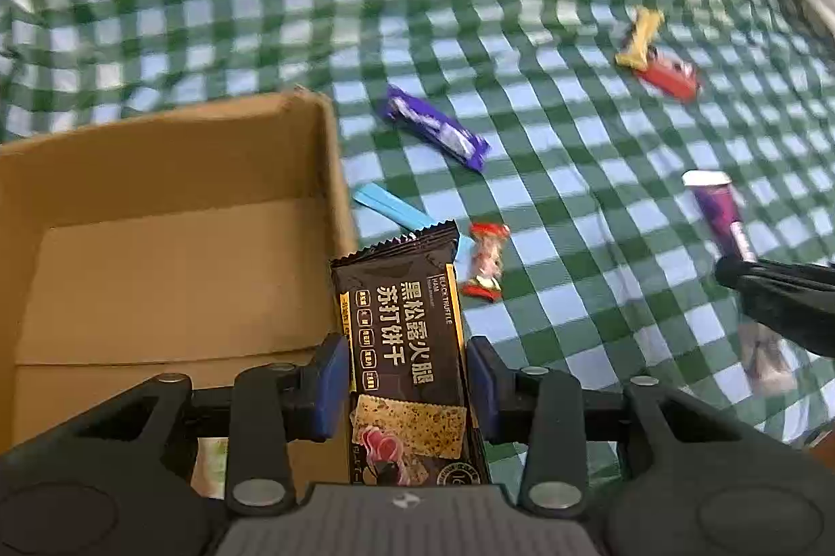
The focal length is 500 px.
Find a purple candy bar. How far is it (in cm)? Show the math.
Position in the image: (414, 113)
Edge pixels: (387, 97), (484, 157)
Size in the image = √((484 - 387)² + (157 - 97)²) = 114 px
Physical size ≈ 10.7 cm
Distance from the camera = focal length · physical size / size in the image = 500 · 10.7 / 114 = 46.9 cm
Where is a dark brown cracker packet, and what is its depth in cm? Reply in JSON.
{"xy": [395, 290], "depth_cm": 15.6}
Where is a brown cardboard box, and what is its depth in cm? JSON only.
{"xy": [110, 256], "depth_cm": 35.7}
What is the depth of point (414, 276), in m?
0.155
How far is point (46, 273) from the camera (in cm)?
34.0
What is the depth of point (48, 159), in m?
0.312
